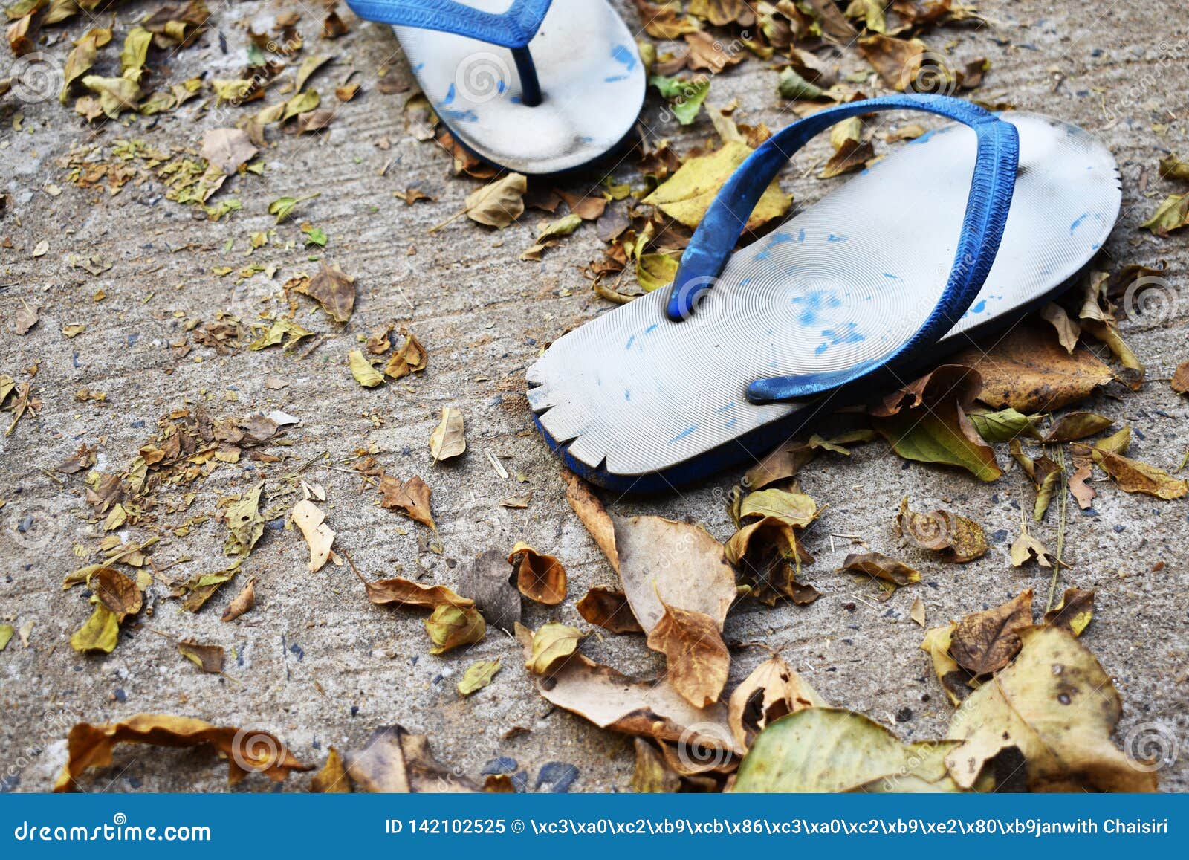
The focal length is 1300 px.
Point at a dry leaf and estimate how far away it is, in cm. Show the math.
Position in the image: (175, 735)
Opposite edges: (68, 742), (310, 768)
Size in the image = √((310 - 68)² + (768 - 742)²) = 243 px
Real size ≈ 8.3 cm
Distance from the camera = focal length × real size / size in the image = 1300 × 8.3 / 243 = 44.4 cm
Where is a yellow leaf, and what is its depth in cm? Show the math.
Position in the image: (707, 186)
Opposite edges: (645, 198), (792, 199)
Size in the image = √((792 - 645)² + (199 - 198)²) = 147 px
Real size ≈ 6.9 cm
Distance from the camera = focal length × real size / size in the image = 1300 × 6.9 / 147 = 61.0 cm
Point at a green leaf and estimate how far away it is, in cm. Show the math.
Position in the image: (838, 758)
Opposite edges: (746, 755), (943, 760)
Size in the image = √((943 - 746)² + (760 - 755)²) = 197 px
Real size ≈ 6.4 cm
Distance from the camera = focal length × real size / size in the image = 1300 × 6.4 / 197 = 42.2 cm
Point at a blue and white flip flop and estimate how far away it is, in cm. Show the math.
Position in the image: (828, 291)
Opposite edges: (547, 438), (1103, 148)
Size in the image = √((1103 - 547)² + (438 - 148)²) = 627 px
Real size ≈ 25.7 cm
Distance from the camera = focal length × real size / size in the image = 1300 × 25.7 / 627 = 53.3 cm
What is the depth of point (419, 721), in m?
0.455
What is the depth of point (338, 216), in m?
0.618
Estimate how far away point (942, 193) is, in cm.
57.6
